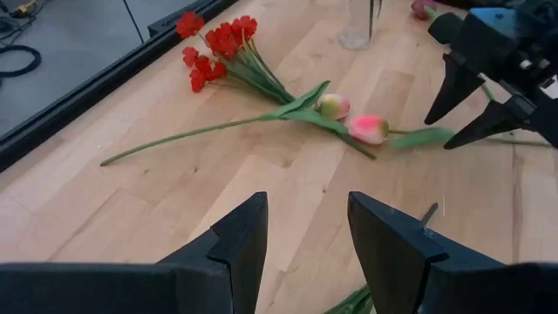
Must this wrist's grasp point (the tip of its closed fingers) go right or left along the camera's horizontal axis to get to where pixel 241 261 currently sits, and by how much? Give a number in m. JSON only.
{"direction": "left", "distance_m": 0.019}

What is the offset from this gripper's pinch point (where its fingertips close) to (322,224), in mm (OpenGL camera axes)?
(30, -45, -169)

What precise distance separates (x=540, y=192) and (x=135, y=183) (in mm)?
446

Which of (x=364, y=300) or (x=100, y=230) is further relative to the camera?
(x=100, y=230)

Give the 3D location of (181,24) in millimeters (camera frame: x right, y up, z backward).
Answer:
(-132, 178, -371)

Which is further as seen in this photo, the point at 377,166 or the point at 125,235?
the point at 377,166

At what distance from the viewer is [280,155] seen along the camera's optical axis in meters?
0.324

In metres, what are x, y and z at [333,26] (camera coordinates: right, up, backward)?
(0.093, 0.237, -0.500)

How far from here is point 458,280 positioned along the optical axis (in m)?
0.049

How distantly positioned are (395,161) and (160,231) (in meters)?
0.263

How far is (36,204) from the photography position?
27.0cm

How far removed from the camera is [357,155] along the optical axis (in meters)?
0.332

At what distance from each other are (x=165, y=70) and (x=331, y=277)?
346 millimetres

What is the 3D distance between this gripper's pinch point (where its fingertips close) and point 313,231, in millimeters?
172

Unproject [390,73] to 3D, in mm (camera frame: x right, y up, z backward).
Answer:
(166, 132, -430)

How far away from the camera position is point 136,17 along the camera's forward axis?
2137 millimetres

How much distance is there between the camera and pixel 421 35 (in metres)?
0.502

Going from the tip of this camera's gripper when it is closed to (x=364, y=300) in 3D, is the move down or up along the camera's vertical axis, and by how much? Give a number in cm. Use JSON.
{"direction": "down", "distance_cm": 9.9}

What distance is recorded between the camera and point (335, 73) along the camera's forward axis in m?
0.420

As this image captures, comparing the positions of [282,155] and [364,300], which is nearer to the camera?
[364,300]

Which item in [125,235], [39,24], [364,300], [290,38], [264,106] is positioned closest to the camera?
[364,300]

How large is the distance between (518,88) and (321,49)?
277 mm

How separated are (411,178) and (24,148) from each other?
423 mm

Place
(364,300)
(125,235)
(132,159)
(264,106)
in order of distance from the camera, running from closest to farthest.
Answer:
1. (364,300)
2. (125,235)
3. (132,159)
4. (264,106)

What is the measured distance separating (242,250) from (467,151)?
14.60 inches

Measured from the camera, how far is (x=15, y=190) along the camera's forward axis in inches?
10.89

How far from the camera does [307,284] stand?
244 millimetres
